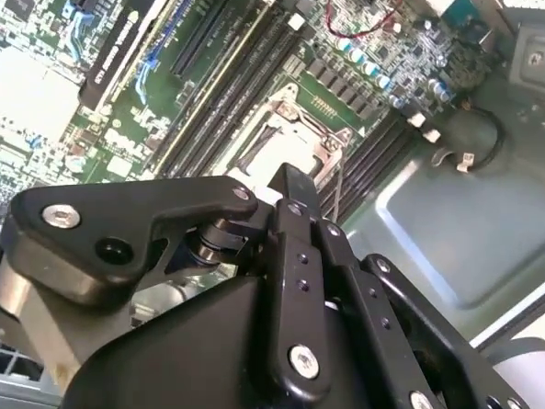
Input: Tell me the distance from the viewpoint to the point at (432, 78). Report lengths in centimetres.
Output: 26
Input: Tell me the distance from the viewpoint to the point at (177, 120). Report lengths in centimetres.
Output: 25
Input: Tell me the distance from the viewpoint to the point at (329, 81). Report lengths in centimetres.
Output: 25
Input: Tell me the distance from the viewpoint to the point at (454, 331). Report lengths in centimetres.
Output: 10
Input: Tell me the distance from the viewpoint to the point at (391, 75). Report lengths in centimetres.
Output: 26
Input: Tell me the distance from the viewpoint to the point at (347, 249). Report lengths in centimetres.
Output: 12
